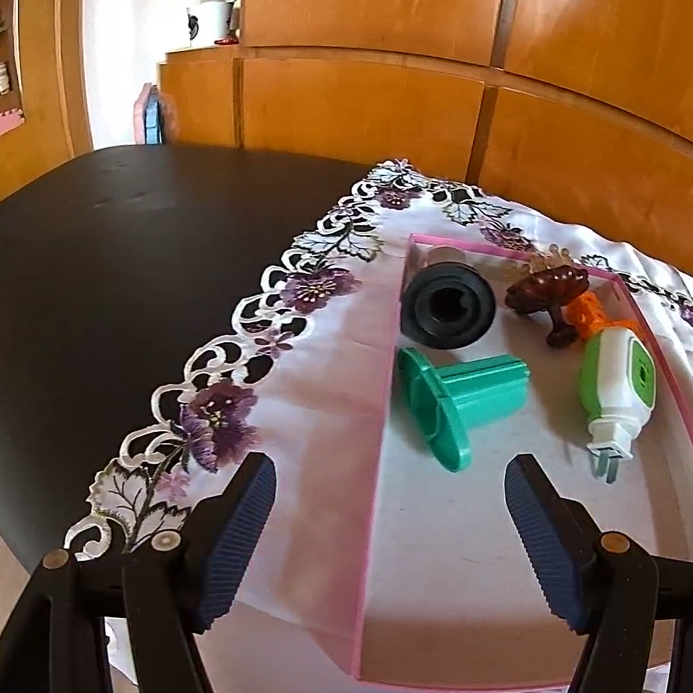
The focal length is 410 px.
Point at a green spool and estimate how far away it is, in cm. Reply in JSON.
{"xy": [459, 404], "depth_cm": 19.5}
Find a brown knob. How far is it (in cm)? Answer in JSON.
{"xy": [549, 297], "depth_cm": 26.8}
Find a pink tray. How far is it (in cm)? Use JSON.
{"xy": [385, 484], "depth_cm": 19.5}
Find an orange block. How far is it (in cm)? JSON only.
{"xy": [589, 311], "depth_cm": 28.4}
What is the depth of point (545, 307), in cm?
28.5
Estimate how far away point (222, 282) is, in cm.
30.7
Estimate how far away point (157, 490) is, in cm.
17.5
